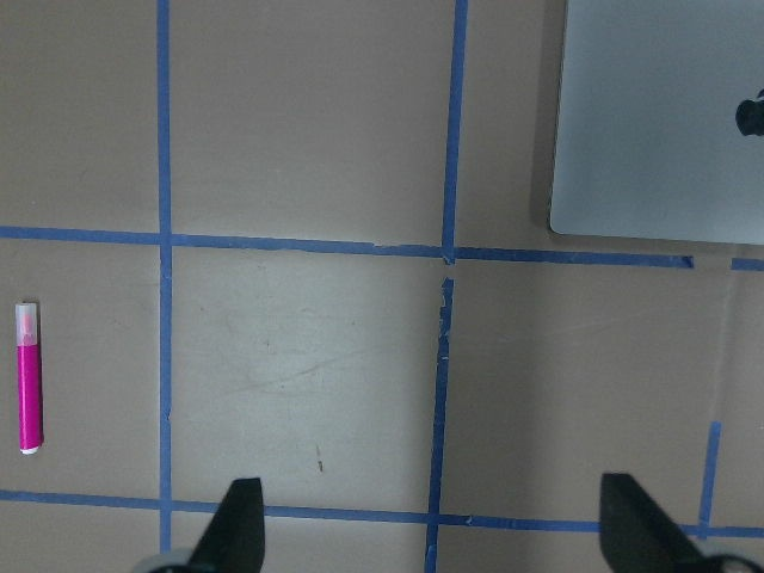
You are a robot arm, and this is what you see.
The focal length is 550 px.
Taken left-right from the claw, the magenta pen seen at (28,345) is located 32.2 cm left.
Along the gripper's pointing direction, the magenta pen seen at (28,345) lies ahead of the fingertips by 31.2 cm.
